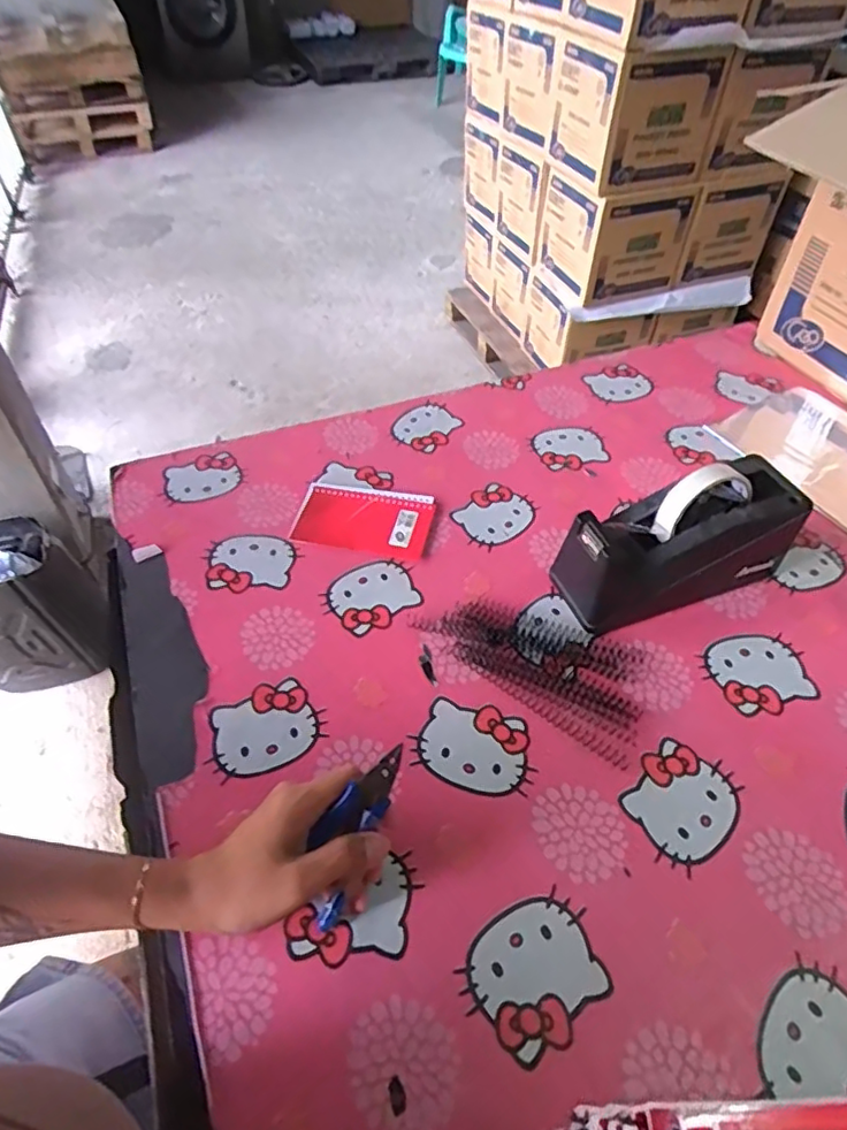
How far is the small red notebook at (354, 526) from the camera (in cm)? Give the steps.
Endpoints: (301, 507), (430, 531)
True span ≈ 13.1 cm
Span in the image = √((430 - 301)² + (531 - 507)²) = 131 px
Focal length ≈ 660 px
Depth = focal length × true span / span in the image = 660 × 13.1 / 131 = 66.0 cm
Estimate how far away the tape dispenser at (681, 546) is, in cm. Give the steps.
Endpoints: (555, 590), (804, 496)
True span ≈ 23.0 cm
Span in the image = √((804 - 555)² + (590 - 496)²) = 266 px
Depth = focal length × true span / span in the image = 660 × 23.0 / 266 = 57.1 cm
